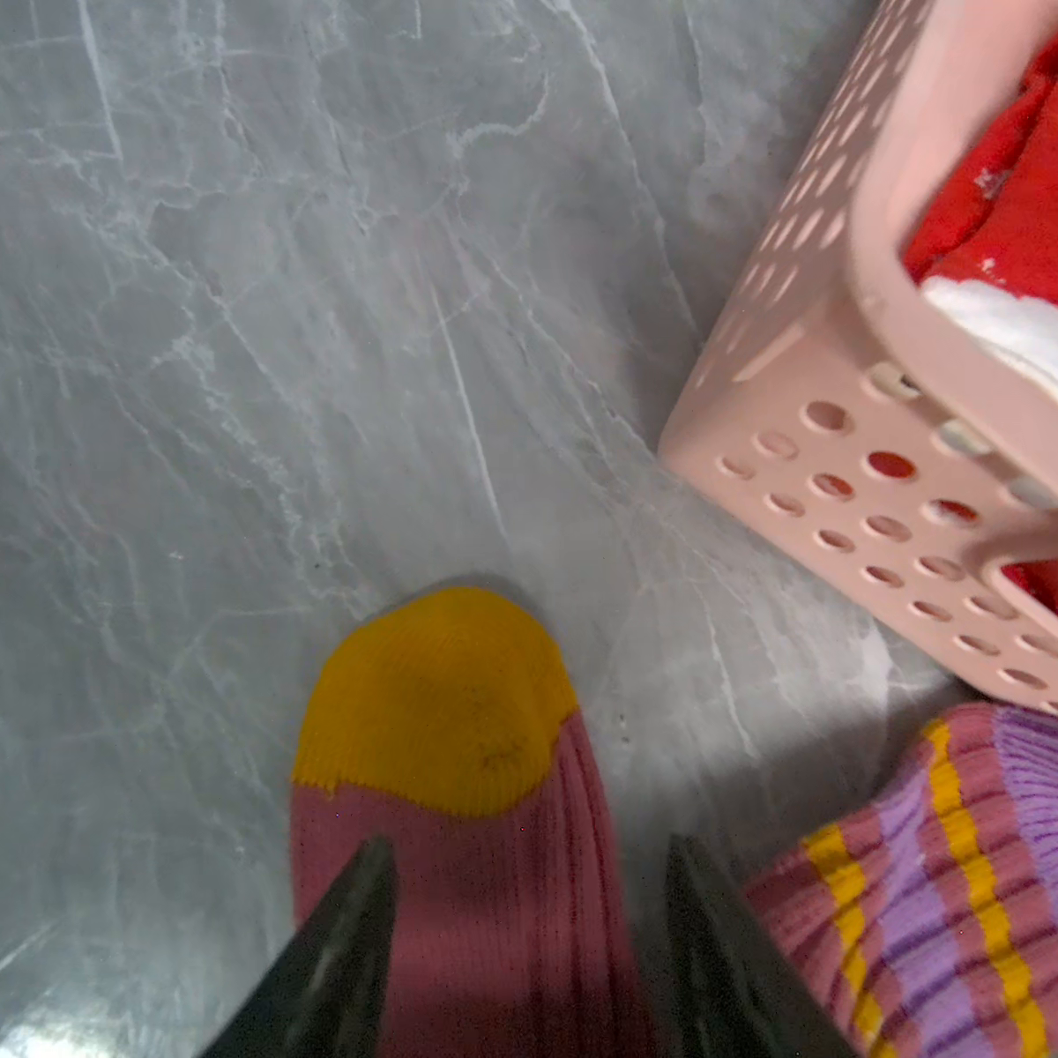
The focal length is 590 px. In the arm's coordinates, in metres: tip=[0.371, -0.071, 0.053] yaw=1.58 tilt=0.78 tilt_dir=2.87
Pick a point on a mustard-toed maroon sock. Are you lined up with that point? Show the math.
Mustard-toed maroon sock: pixel (446, 725)
Going straight down, the gripper lands at: (507, 834)
Offset right in the picture ≈ -0.013 m
Offset up in the picture ≈ 0.020 m
Picture right, in the arm's axes = (cos(yaw), sin(yaw)) = (cos(1.58), sin(1.58)) = (-0.009, 1.000)
Picture up, in the arm's axes = (-sin(yaw), cos(yaw)) = (-1.000, -0.009)
Move = offset right × picture right + offset up × picture up = -0.013 × (-0.009, 1.000) + 0.020 × (-1.000, -0.009) = (-0.020, -0.013) m
Target = tip + move = (0.371, -0.071) + (-0.020, -0.013) = (0.351, -0.084) m
Distance to move = √((-0.020)² + (-0.013)²) = 0.024 m
Lined up (within 0.02 m)? 0.024 ≥ 0.02, so no
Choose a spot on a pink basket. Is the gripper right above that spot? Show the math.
Pink basket: pixel (869, 511)
Going straight down, the gripper lands at: (507, 834)
Offset right in the picture ≈ 0.068 m
Offset up in the picture ≈ 0.059 m
Picture right, in the arm's axes = (cos(yaw), sin(yaw)) = (cos(1.58), sin(1.58)) = (-0.009, 1.000)
Picture up, in the arm's axes = (-sin(yaw), cos(yaw)) = (-1.000, -0.009)
Move = offset right × picture right + offset up × picture up = 0.068 × (-0.009, 1.000) + 0.059 × (-1.000, -0.009) = (-0.060, 0.067) m
Target = tip + move = (0.371, -0.071) + (-0.060, 0.067) = (0.311, -0.004) m
Distance to move = √((-0.060)² + 0.067²) = 0.090 m
Lined up (within 0.02 m)? 0.090 ≥ 0.02, so no
